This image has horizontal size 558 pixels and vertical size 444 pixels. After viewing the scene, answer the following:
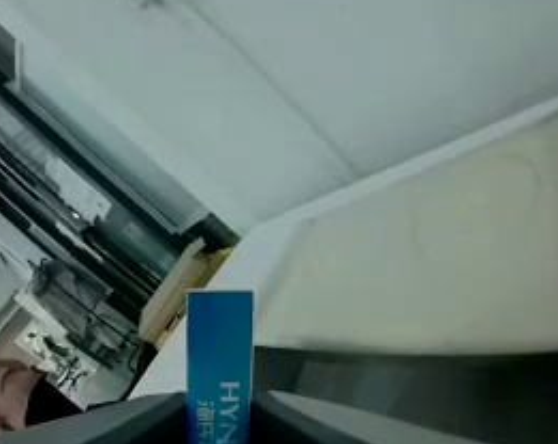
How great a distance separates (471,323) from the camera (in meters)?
0.134

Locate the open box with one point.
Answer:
(473, 391)

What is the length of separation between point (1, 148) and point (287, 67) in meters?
2.569

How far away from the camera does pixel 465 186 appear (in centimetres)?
20.3

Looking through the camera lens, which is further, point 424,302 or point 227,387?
point 424,302

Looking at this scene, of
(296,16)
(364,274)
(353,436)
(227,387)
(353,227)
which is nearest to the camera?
(353,436)

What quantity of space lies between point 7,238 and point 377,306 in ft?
15.273

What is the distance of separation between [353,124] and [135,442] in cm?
55.5

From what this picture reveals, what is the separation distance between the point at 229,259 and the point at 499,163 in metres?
0.645

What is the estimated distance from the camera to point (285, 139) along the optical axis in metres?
0.626

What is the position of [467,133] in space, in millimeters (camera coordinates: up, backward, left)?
(135, -470, -291)

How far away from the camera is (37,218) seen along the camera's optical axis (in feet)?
8.836

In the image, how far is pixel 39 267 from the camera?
109.78 inches

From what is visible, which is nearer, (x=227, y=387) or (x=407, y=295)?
(x=227, y=387)

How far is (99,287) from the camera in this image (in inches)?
127.57

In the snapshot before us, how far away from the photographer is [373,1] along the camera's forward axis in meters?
0.391

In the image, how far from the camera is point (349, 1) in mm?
403

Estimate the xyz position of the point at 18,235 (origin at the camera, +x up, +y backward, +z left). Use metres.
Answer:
(-0.154, -3.297, 3.339)
